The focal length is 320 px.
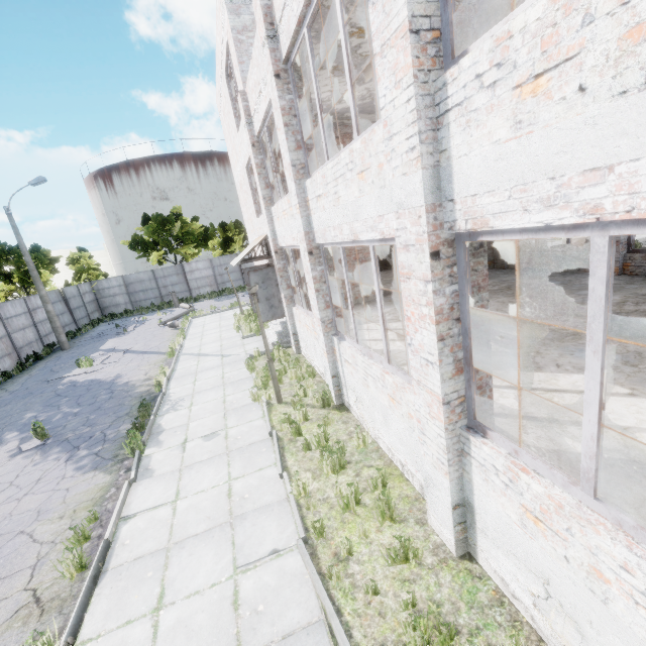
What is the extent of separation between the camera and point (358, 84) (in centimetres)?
868

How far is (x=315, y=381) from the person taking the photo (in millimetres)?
9984

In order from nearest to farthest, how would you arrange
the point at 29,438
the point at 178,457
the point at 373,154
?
the point at 373,154 → the point at 178,457 → the point at 29,438

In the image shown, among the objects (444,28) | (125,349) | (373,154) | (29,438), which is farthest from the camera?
(125,349)

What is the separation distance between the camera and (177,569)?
4.75 m

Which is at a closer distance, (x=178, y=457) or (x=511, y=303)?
(x=178, y=457)

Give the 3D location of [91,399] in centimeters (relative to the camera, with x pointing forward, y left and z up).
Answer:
(1190, 853, -281)

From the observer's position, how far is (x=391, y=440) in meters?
5.91

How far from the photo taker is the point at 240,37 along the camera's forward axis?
399 inches

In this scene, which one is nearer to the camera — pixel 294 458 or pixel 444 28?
pixel 444 28

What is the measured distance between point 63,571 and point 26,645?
2.88 ft

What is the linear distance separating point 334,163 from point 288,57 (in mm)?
2821

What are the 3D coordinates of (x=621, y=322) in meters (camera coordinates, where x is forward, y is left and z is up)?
(7.27, -6.72, 0.01)

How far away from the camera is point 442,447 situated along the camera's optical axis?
3836mm

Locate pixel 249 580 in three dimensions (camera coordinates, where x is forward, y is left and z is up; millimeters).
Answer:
(4406, 998, -3518)

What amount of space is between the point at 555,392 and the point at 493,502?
2.71 m

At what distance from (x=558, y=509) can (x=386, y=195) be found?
3.59 meters

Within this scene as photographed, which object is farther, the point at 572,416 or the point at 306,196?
the point at 306,196

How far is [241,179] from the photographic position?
16.3m

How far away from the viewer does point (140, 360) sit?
51.0 feet

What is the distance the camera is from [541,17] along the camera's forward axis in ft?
6.26

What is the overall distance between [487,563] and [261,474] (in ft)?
13.2

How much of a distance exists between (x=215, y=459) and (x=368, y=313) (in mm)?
7051
